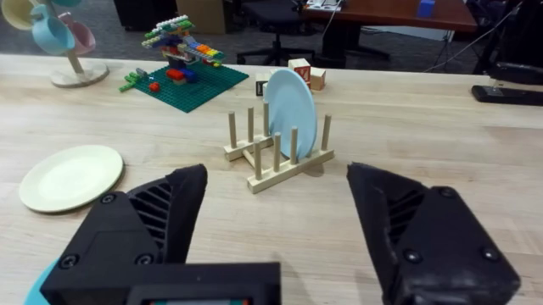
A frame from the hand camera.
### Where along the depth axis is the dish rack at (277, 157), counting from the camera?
0.376 m

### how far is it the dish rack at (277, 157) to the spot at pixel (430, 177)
0.201 m

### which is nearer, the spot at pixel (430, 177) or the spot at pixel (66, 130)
the spot at pixel (430, 177)

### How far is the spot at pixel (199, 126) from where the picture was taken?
0.480 m

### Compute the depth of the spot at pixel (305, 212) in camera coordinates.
0.356 m

